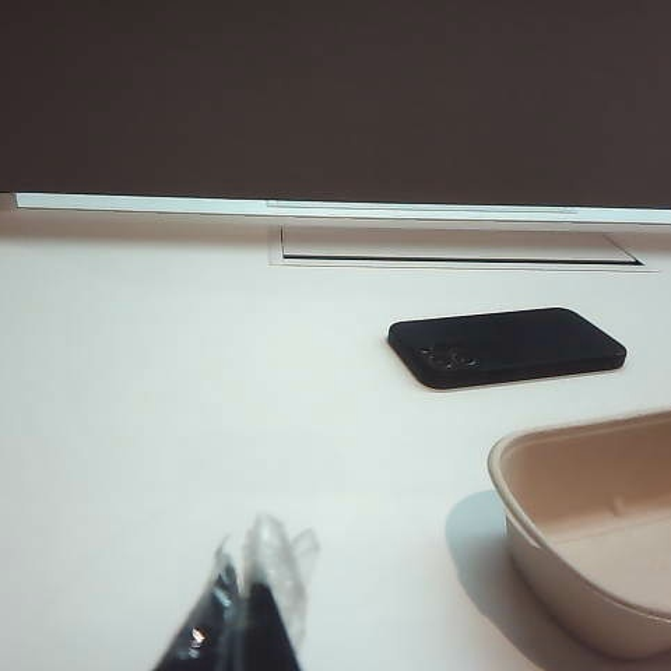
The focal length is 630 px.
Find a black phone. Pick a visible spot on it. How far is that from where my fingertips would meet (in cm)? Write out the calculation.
Where the fingertips would meet: pixel (239, 591), depth ~ 9.5 cm
Black phone: pixel (506, 345), depth ~ 47.0 cm
Forward = object depth - fingertip depth = 47.0 - 9.5 = 37.5 cm
Right of the fingertips ~ 16.1 cm
Down from the fingertips ~ -3.1 cm
Total distance = sqrt(forward**2 + right**2 + down**2) = sqrt(37.5**2 + 16.1**2 + (-3.1)**2) = 40.9 cm
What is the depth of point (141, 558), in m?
0.296
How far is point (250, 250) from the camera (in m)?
0.649
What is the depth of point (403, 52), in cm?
64.4
